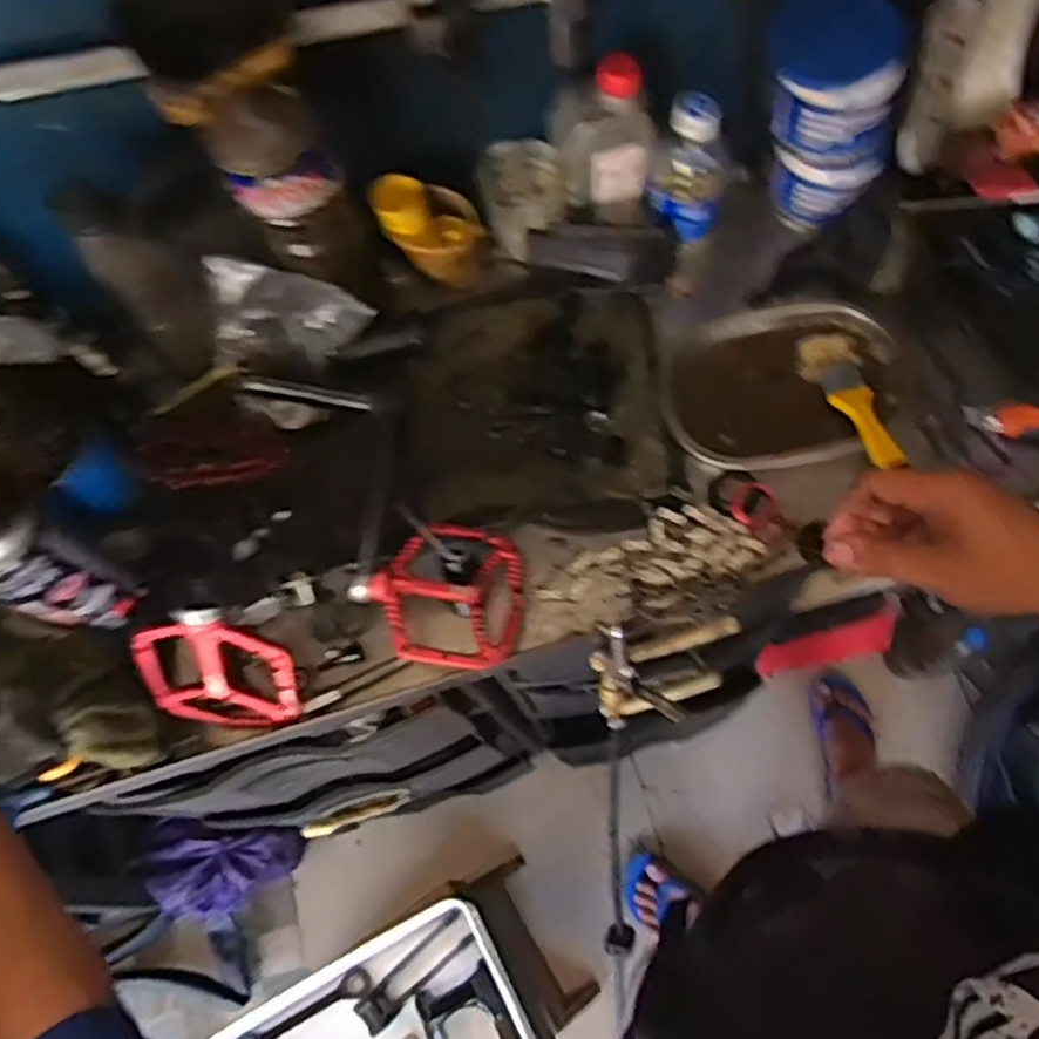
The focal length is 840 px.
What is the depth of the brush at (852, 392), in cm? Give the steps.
Edges: (819, 333), (879, 469)
Real size across the view ~ 12.8 cm
Apparent size = sqrt((879 - 819)**2 + (469 - 333)**2) = 149 px
Distance from the camera = focal length * real size / apparent size = 840 * 12.8 / 149 = 72.2 cm
